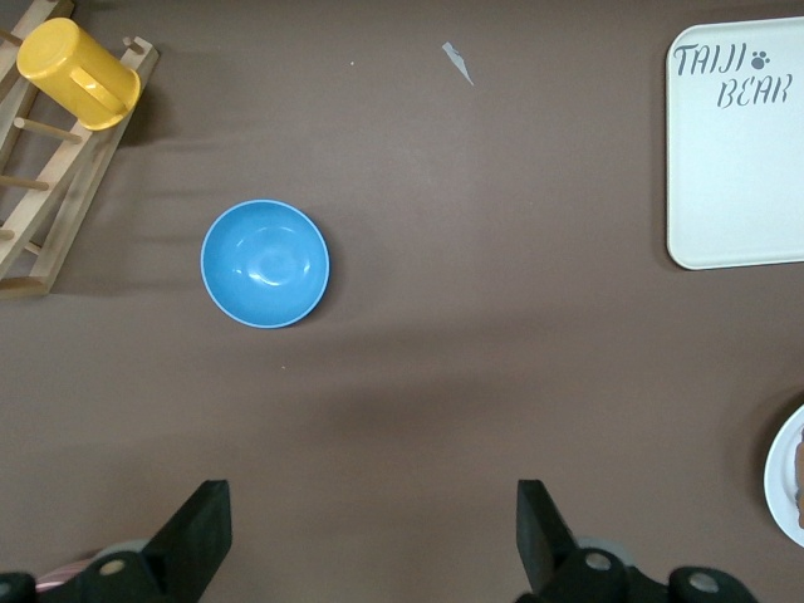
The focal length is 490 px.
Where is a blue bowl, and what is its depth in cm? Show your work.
Location: (264, 251)
Edge pixels: (201, 263), (328, 263)
Size in pixels = 328 − 201 = 127 px
Real size ≈ 13.3 cm
Distance from the camera = focal length × real size ÷ size in pixels = 490 × 13.3 ÷ 127 = 51.3 cm
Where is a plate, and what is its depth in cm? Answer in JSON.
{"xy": [780, 467], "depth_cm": 57.7}
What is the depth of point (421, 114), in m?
0.54
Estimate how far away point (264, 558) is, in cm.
61.0
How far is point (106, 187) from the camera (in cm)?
54.4
